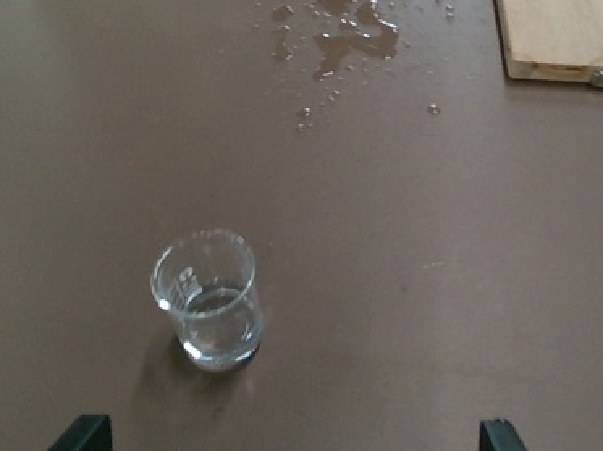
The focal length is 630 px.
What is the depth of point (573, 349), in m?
0.331
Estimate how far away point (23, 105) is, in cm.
45.8
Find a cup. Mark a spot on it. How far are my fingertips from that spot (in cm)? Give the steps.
Where the fingertips would meet: pixel (301, 432), depth ≈ 16.4 cm
Cup: pixel (202, 275), depth ≈ 35.6 cm
Forward = object depth - fingertip depth = 35.6 - 16.4 = 19.2 cm
Right of the fingertips ≈ -6.8 cm
Down from the fingertips ≈ -2.0 cm
Total distance = √(forward² + right² + down²) = √(19.2² + (-6.8)² + (-2.0)²) = 20.5 cm
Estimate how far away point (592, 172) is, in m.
0.412
